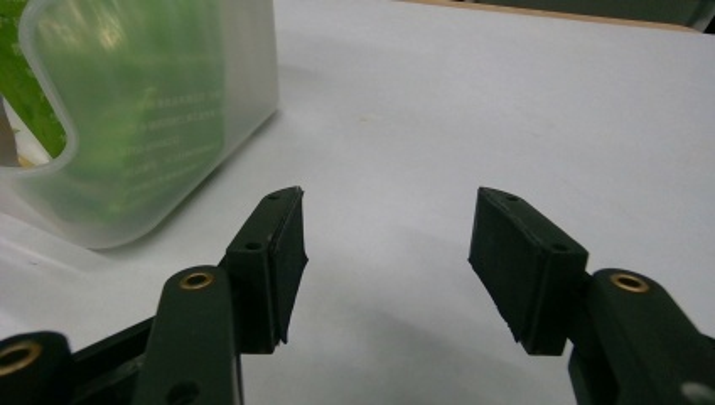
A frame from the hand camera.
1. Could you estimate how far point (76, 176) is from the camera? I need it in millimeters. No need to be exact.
112mm
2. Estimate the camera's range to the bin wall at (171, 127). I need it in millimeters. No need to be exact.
138mm
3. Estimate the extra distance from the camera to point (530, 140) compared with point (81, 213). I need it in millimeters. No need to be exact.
71mm
